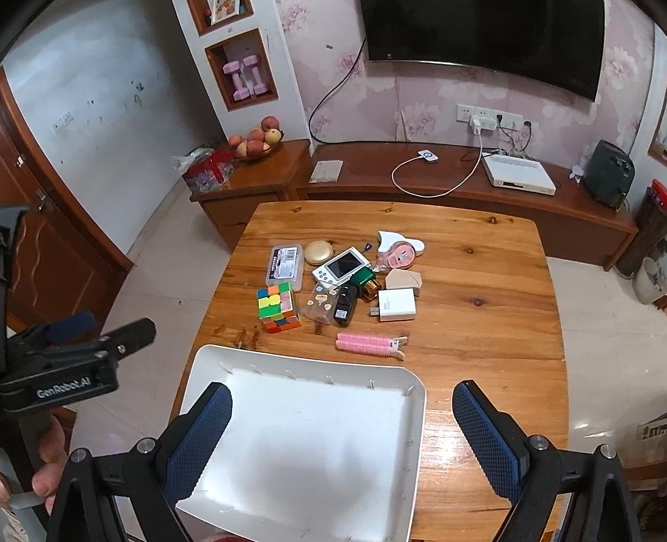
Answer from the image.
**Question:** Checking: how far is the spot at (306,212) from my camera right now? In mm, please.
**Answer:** 624 millimetres.

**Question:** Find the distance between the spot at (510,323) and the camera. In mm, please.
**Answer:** 388 millimetres.

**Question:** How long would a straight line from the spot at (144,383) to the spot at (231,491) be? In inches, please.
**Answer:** 48.3 inches.

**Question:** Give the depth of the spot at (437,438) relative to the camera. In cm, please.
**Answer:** 31.1 centimetres.

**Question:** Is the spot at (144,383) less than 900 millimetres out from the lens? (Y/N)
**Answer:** N.

